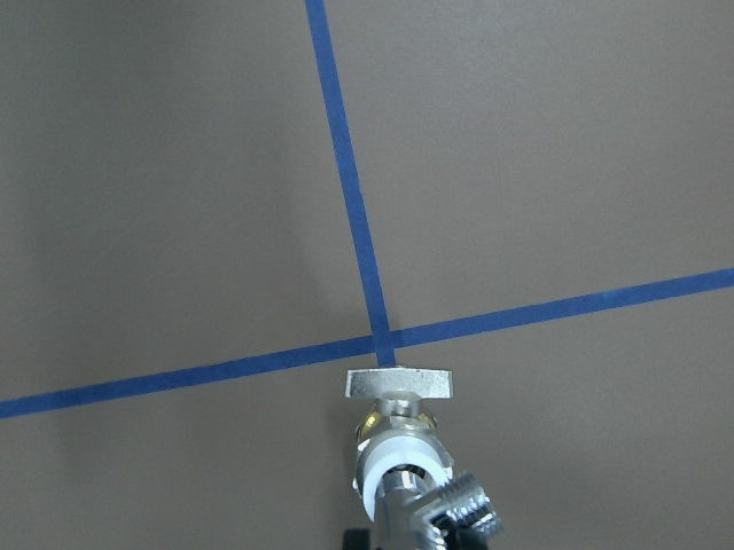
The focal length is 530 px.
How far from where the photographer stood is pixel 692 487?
0.296 meters

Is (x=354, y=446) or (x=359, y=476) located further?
(x=354, y=446)

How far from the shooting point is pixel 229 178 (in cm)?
30.0

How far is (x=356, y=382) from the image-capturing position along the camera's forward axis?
249 mm

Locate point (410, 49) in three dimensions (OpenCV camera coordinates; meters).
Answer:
(0.025, -0.126, 0.298)

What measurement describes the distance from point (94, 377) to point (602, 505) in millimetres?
296

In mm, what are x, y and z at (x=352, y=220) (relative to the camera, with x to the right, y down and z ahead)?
(-8, -30, 299)

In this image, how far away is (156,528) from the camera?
30.2 centimetres

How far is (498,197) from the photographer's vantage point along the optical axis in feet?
0.975

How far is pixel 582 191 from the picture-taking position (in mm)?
296

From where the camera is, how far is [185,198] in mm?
301

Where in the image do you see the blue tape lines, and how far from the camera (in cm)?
(344,171), 29.9 cm

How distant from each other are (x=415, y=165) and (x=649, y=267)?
14.2cm

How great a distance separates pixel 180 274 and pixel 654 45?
0.967ft

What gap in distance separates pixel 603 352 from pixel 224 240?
0.729 ft

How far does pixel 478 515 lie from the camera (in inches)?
6.16

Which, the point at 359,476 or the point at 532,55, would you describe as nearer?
the point at 359,476
